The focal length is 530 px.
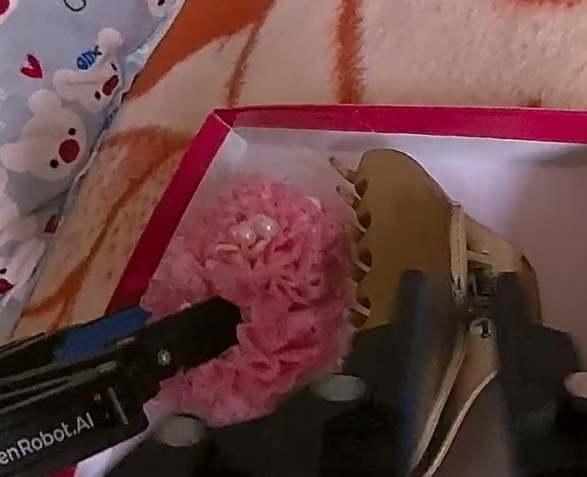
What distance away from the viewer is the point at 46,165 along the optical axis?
393 millimetres

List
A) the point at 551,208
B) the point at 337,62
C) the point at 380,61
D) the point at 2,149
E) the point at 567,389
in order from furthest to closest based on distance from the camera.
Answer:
the point at 2,149
the point at 337,62
the point at 380,61
the point at 551,208
the point at 567,389

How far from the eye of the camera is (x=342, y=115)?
0.20 metres

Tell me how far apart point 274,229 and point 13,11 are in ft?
1.05

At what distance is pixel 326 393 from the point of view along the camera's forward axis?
8.6cm

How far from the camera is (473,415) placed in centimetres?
13.8

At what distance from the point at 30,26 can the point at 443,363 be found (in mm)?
384

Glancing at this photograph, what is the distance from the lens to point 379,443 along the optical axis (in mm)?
79

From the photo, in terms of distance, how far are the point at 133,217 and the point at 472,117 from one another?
0.763 feet

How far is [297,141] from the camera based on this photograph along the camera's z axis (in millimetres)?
227

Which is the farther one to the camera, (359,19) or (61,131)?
(61,131)

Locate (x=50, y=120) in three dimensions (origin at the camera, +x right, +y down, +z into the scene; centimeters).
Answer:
(-19.8, -8.2, 38.2)

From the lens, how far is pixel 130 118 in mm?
403

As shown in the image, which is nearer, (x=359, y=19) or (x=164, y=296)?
(x=164, y=296)

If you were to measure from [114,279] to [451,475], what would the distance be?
233 mm

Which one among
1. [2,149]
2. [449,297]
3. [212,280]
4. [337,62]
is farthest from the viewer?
[2,149]

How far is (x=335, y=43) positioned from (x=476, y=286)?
0.19 m

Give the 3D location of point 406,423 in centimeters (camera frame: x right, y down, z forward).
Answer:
(1.7, 3.1, 8.2)

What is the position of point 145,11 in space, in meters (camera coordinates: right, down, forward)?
(-0.135, -0.182, 0.408)

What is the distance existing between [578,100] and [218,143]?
0.567 ft

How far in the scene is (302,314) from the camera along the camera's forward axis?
170 mm

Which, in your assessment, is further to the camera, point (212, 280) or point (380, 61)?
point (380, 61)

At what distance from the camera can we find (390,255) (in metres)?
0.15
